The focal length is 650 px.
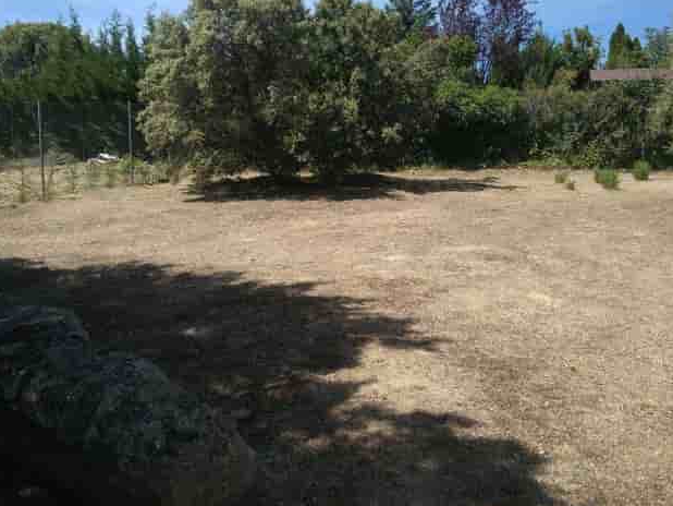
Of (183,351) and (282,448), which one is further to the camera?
(183,351)

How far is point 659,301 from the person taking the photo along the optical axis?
5.72 metres

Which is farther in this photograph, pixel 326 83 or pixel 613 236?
pixel 326 83

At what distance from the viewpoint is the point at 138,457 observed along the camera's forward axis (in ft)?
7.27

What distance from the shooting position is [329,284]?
6.20 meters

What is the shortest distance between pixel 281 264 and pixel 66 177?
9328mm

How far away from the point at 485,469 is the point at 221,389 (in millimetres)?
1595

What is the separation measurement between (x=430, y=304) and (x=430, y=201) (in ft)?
23.7

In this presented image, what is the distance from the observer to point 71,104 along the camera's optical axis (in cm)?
2072

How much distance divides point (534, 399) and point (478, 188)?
11.9 meters

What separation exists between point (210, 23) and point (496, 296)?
9295 millimetres

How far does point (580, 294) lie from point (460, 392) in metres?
2.60

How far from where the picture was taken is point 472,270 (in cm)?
671

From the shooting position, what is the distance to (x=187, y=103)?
1323cm

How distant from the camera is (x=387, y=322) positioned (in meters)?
5.05

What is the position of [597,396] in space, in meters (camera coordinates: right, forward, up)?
(1.53, 3.80, -0.84)

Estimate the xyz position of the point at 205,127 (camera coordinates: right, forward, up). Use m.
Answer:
(-2.65, 13.29, 2.54)

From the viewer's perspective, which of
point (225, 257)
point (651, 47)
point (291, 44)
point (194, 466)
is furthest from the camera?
point (651, 47)

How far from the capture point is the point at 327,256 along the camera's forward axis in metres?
7.48

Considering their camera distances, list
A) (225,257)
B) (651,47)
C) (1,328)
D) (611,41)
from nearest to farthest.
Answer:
(1,328) < (225,257) < (651,47) < (611,41)

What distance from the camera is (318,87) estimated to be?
1445 centimetres

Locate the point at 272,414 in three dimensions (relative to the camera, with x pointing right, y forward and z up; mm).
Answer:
(-339, 3505, -863)

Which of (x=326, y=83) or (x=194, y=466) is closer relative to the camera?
(x=194, y=466)
